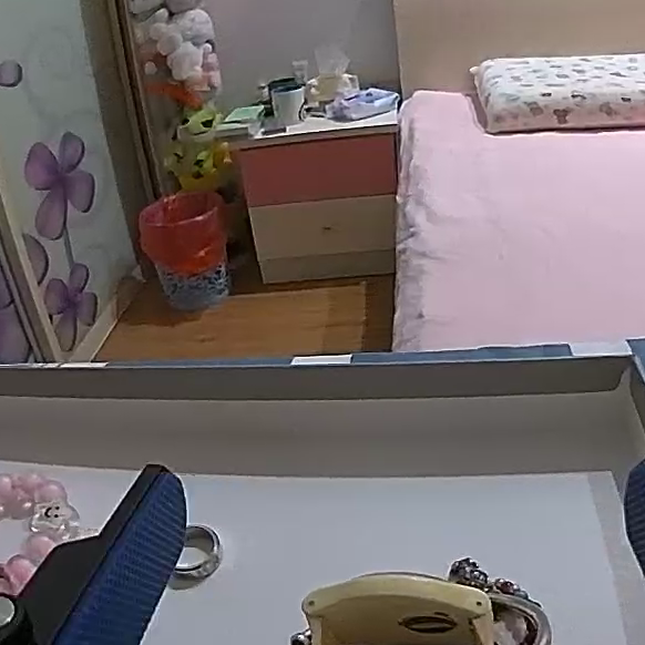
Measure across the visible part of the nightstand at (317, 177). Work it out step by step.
Physical size ~ 46.3 cm
Edge pixels: (312, 119), (326, 277)
Size in pixels = sqrt((326 - 312)**2 + (277 - 119)**2) = 159 px
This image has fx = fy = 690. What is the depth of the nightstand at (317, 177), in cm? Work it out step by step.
Depth = focal length * physical size / size in pixels = 690 * 46.3 / 159 = 200.9 cm
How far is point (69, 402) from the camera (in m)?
0.27
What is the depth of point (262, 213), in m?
1.93
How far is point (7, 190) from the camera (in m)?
1.37
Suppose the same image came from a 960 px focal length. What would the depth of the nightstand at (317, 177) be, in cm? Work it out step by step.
Depth = focal length * physical size / size in pixels = 960 * 46.3 / 159 = 279.5 cm
